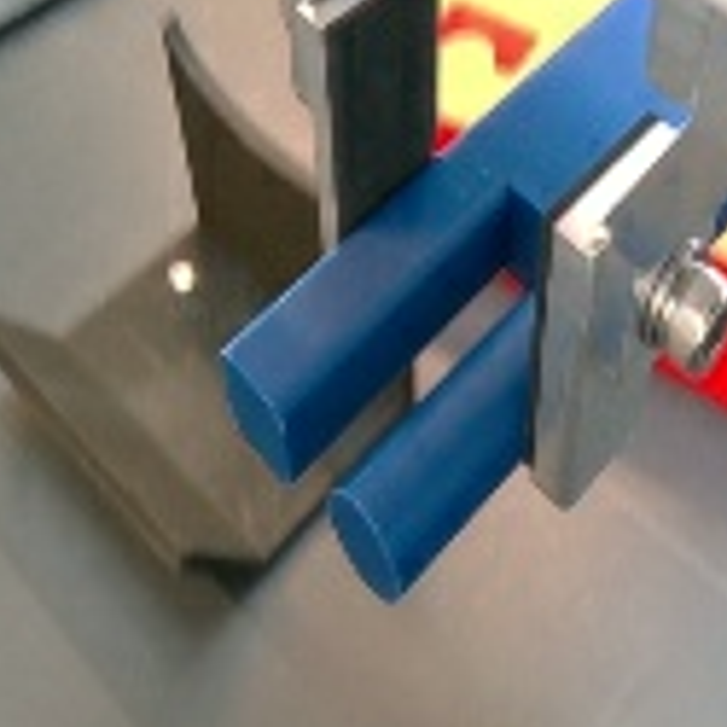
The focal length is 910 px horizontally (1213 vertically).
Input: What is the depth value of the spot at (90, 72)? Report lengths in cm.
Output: 47.4 cm
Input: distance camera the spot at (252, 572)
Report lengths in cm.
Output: 30.8 cm
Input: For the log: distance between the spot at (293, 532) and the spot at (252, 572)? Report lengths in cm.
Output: 1.7 cm
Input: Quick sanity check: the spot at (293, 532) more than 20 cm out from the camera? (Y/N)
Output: Y
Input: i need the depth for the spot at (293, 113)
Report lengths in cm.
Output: 44.6 cm
